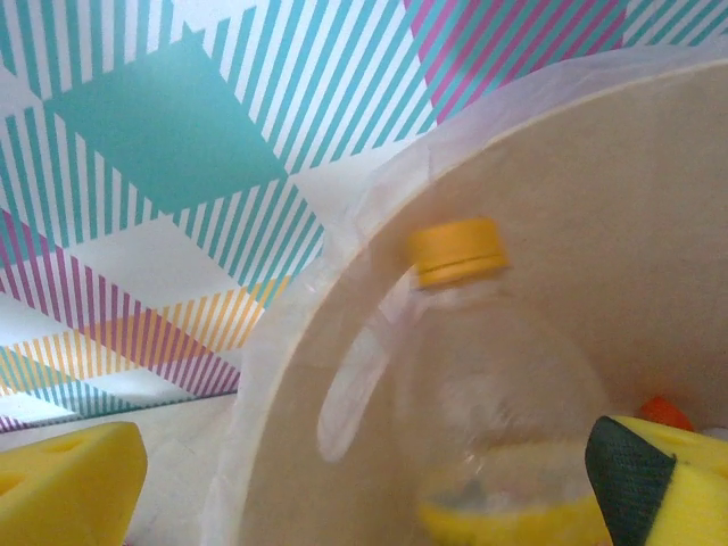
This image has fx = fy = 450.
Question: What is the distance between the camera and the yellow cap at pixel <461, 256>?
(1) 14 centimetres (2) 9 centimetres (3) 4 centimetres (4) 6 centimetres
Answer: 1

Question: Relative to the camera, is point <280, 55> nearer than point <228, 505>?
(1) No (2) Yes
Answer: 1

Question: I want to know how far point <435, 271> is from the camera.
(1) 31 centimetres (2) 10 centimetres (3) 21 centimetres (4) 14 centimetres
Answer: 4

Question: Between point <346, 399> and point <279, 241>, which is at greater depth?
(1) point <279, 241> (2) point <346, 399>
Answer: 1

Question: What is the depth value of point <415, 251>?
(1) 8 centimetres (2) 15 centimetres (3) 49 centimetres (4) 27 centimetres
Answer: 2

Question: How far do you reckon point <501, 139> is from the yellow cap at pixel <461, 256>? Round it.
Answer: 4 centimetres

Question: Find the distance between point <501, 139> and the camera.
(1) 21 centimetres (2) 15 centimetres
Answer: 2

